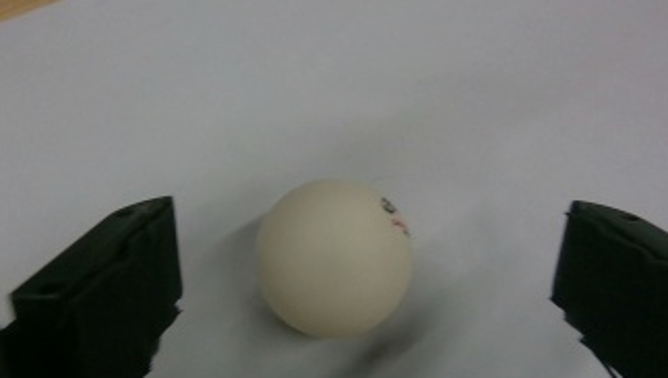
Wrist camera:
Quick one: depth of the ping-pong ball seen at (334, 257)?
Answer:
Around 9.6 centimetres.
I'd like the distance from the camera to pixel (633, 29).
Answer:
Around 19.9 centimetres.
Compute the depth of pixel (420, 372) in camera coordinates.
Answer:
Around 11.8 centimetres.
what depth is pixel (85, 197) at
Answer:
Around 13.6 centimetres.
